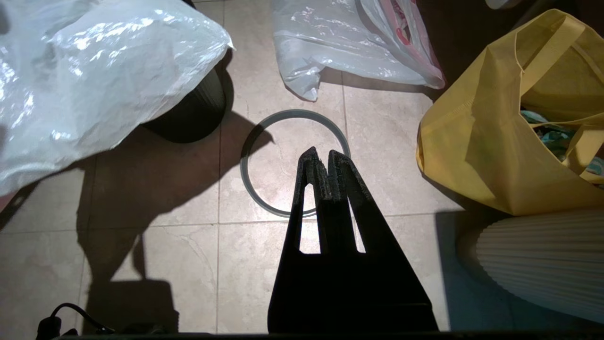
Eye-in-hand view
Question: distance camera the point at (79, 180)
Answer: 0.718m

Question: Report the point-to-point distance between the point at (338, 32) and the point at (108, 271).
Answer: 0.752m

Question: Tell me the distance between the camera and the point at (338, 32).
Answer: 0.708m

